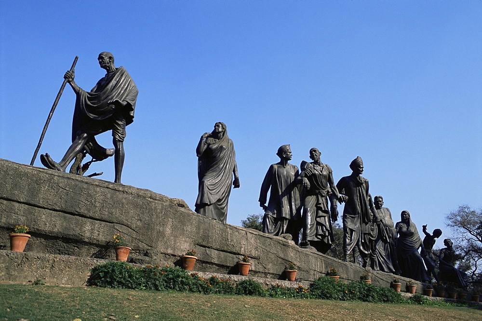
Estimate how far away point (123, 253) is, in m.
6.93
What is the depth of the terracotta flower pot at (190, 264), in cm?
775.4
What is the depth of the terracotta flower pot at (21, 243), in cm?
614.5
